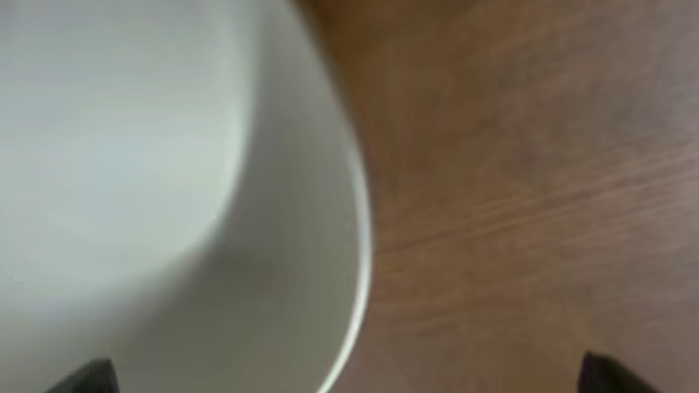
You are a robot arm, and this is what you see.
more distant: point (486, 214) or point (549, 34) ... point (486, 214)
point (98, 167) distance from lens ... 18.3 centimetres
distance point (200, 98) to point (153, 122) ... 1.6 centimetres
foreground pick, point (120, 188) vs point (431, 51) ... point (431, 51)
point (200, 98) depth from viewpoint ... 16.5 centimetres
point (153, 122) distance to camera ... 17.1 centimetres
